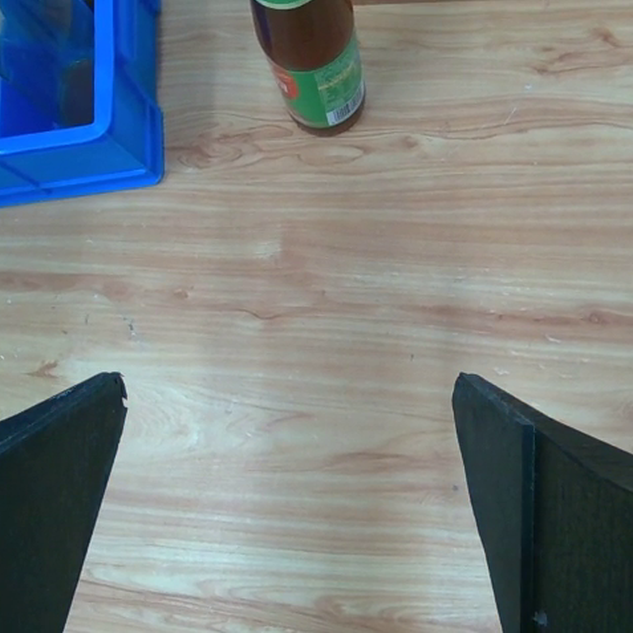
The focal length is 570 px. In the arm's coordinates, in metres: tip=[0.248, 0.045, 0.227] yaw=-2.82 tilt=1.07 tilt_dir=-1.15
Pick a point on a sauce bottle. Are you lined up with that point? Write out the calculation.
Sauce bottle: at (304, 23)
Going straight down, the gripper lands at: (360, 409)
Error right in the picture ~ -0.013 m
Error up in the picture ~ 0.182 m
Picture right, in the arm's axes = (cos(yaw), sin(yaw)) = (cos(-2.82), sin(-2.82)) = (-0.949, -0.316)
Picture up, in the arm's axes = (-sin(yaw), cos(yaw)) = (0.316, -0.949)
Move = error right * picture right + error up * picture up = -0.013 * (-0.949, -0.316) + 0.182 * (0.316, -0.949) = (0.070, -0.169) m
New position = tip + move = (0.248, 0.045) + (0.070, -0.169) = (0.318, -0.124) m
Length of the move = sqrt(0.070**2 + (-0.169)**2) = 0.183 m
Lined up (within 0.02 m)? 0.183 >= 0.02, so no
